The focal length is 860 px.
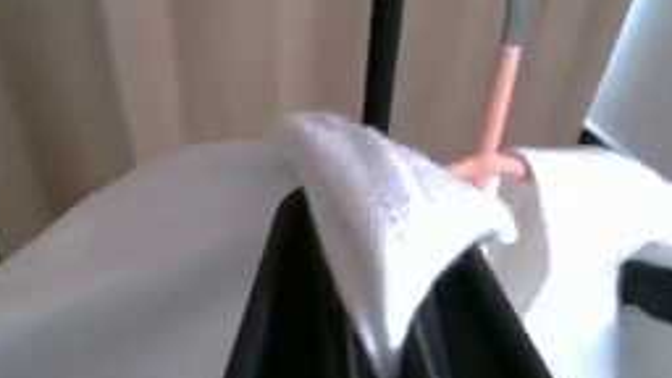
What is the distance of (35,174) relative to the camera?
3.242 ft

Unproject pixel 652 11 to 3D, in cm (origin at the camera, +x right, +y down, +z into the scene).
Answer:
(55.0, -30.8, 153.6)

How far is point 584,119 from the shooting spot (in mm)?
1771

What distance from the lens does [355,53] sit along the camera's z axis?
1.20 meters

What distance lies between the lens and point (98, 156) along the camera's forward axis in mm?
1032

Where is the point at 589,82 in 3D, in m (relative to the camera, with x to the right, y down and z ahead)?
(0.487, -0.204, 1.689)

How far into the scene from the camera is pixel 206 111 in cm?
113.4

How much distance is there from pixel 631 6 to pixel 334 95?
0.65m

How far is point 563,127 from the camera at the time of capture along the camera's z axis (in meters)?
1.75

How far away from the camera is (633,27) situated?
5.204 feet

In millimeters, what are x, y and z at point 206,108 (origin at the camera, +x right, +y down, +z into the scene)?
(-173, -105, 1131)

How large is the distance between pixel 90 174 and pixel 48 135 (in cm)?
8.0

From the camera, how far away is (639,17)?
1568 mm

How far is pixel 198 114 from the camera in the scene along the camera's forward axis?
113.2 cm
